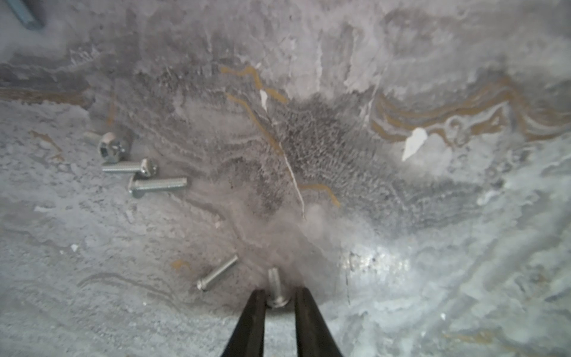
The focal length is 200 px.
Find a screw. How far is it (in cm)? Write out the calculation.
Location: (205, 281)
Edge pixels: (198, 289), (234, 254)
Size in pixels = √((234 − 198)² + (289 − 254)²) = 50 px
Actual size ≈ 2.1 cm
Distance = focal length × actual size ÷ size in pixels = 200 × 2.1 ÷ 50 = 8.4 cm
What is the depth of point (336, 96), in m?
0.076
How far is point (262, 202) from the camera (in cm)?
8.6
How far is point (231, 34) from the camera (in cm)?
7.3
